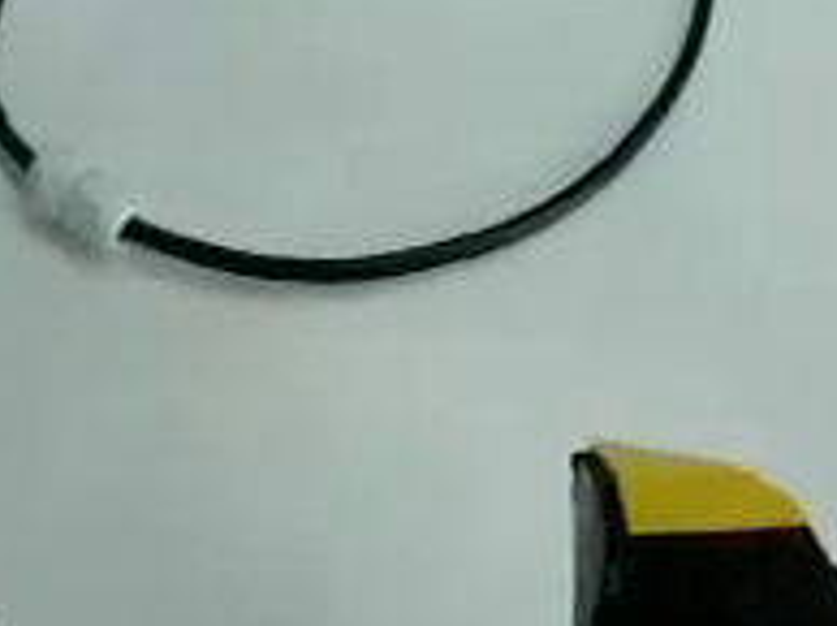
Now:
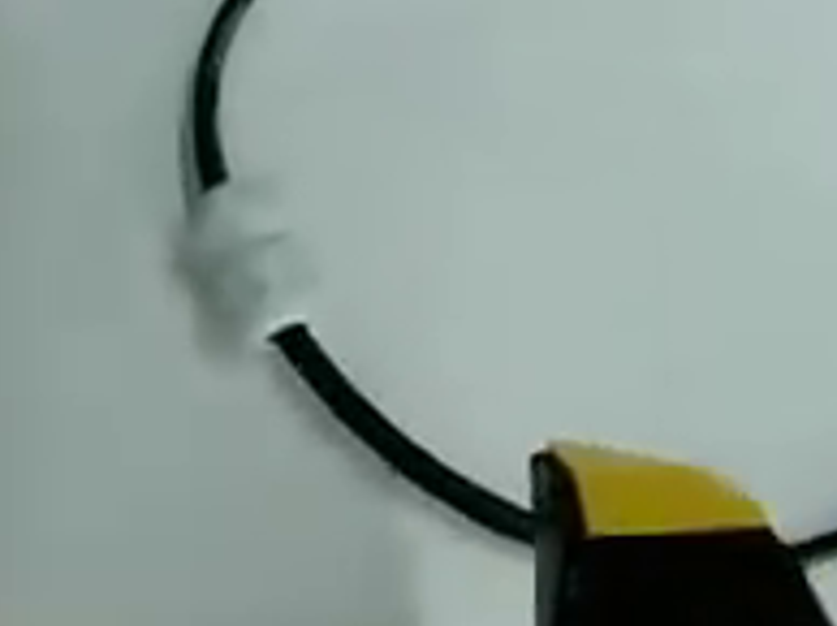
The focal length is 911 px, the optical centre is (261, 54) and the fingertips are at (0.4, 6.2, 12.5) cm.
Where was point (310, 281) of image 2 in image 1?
[125, 187]
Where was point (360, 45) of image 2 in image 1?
[90, 29]
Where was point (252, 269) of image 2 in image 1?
[84, 200]
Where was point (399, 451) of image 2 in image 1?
[241, 260]
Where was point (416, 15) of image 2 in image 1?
out of view
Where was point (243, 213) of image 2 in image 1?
[60, 167]
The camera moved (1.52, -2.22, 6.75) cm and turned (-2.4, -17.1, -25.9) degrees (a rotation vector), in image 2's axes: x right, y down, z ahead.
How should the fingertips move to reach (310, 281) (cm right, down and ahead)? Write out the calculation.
Match in image 1: (125, 187)
Lens distortion: small
Without the rotation = (125, 187) rotated by (2.4, 17.1, 25.9) degrees = (354, 137)
Disparity in y = 137 − 281 = -144 px
Pixels from centre = 137 − 54 = 83 px
Depth = (focal length × move down − pixels from centre × move ahead) ÷ disparity = (911 × (-2.22) − 83 × 6.75) ÷ (-144) = (-2022.42 − 560.25) ÷ (-144) = -2582.67 ÷ (-144) = 17.9 cm
Right of the camera = (x − centre x) × depth ÷ focal length = (310 − 261) × 17.9 ÷ 911 = 1.0 cm
Down from the camera = (y − centre y) × depth ÷ focal length = (281 − 54) × 17.9 ÷ 911 = 4.5 cm
Offset = (right, down, depth) − fingertips = (1.0, 4.5, 17.9) − (0.4, 6.2, 12.5) = (0.6, -1.7, 5.4) cm
If I closed now, would that point be between the fingertips? no
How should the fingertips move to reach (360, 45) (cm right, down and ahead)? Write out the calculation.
Match in image 1: (90, 29)
Lens distortion: small
Without the rotation = (90, 29) rotated by (2.4, 17.1, 25.9) degrees = (392, -19)
Disparity in y = -19 − 45 = -64 px
Pixels from centre = -19 − 54 = -73 px
Depth = (focal length × move down − pixels from centre × move ahead) ÷ disparity = (911 × (-2.22) − (-73) × 6.75) ÷ (-64) = (-2022.42 − (-492.75)) ÷ (-64) = -1529.67 ÷ (-64) = 23.9 cm
Right of the camera = (x − centre x) × depth ÷ focal length = (360 − 261) × 23.9 ÷ 911 = 2.6 cm
Down from the camera = (y − centre y) × depth ÷ focal length = (45 − 54) × 23.9 ÷ 911 = -0.2 cm
Offset = (right, down, depth) − fingertips = (2.6, -0.2, 23.9) − (0.4, 6.2, 12.5) = (2.2, -6.4, 11.4) cm
If I closed now, would that point be between the fingertips? no
